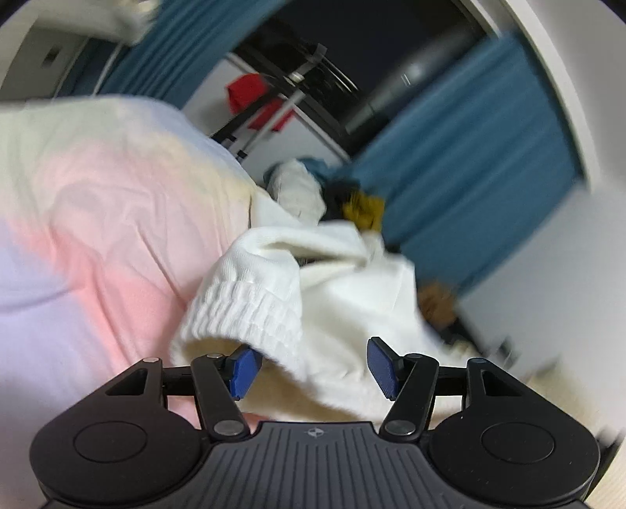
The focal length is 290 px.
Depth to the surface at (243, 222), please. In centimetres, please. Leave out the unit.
40.5
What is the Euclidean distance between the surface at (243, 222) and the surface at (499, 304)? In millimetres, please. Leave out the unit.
2030
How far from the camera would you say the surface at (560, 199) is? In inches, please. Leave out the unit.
71.7
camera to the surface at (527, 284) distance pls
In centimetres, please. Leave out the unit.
169.5
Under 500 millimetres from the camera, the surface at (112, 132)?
yes
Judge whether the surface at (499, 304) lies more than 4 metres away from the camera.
no
